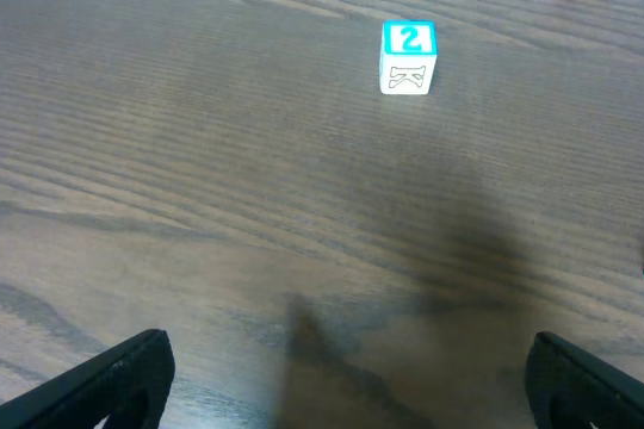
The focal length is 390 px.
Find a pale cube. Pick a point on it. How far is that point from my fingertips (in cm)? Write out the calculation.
Where the fingertips would meet: pixel (342, 352), depth ≈ 9.5 cm
Pale cube: pixel (408, 37), depth ≈ 21.8 cm
Ahead = object depth - fingertip depth = 21.8 - 9.5 = 12.3 cm
Right of the fingertips ≈ 3.6 cm
Down from the fingertips ≈ -13.4 cm
Total distance = sqrt(ahead^2 + right^2 + down^2) = sqrt(12.3^2 + 3.6^2 + (-13.4)^2) = 18.5 cm
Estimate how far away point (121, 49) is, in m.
0.258
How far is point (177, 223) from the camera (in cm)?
19.8
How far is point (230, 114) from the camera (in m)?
0.231
